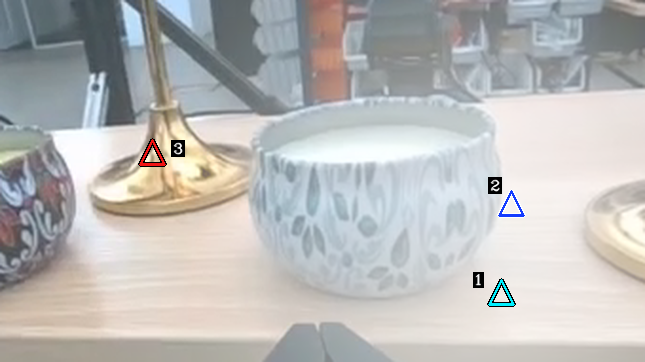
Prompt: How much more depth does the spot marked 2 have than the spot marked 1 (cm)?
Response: 4.2 centimetres

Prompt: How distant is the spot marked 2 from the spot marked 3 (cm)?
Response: 12.2 centimetres

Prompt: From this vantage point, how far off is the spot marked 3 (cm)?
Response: 21.9 centimetres

